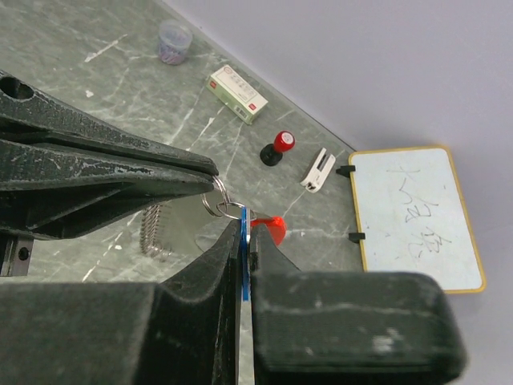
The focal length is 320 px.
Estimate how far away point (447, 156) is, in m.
0.654
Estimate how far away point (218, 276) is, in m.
0.081
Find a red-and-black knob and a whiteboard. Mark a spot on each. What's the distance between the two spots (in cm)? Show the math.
Red-and-black knob: pixel (271, 154), depth ~ 59.6 cm
Whiteboard: pixel (412, 216), depth ~ 61.9 cm
Offset across the image ~ 30.4 cm
Depth offset = 61.9 - 59.6 = 2.3 cm
Straight-line distance = sqrt(offset across the image**2 + depth offset**2) = sqrt(30.4**2 + 2.3**2) = 30.5 cm
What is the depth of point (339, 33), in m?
0.575
